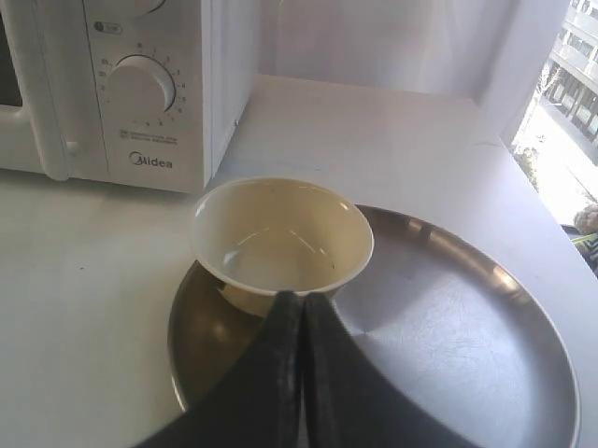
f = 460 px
Checking: how far is pixel column 271, row 339 from my camera right now, in mm?

91 mm.

Checking: how far is the bowl @ column 279, row 239 from my camera right now, in mm?

387 mm.

Checking: how far is the tray @ column 448, row 316 from my camera right now, in mm?

357 mm.

Checking: how far is pixel column 370, row 63 from my camera right now, in mm?

816 mm.

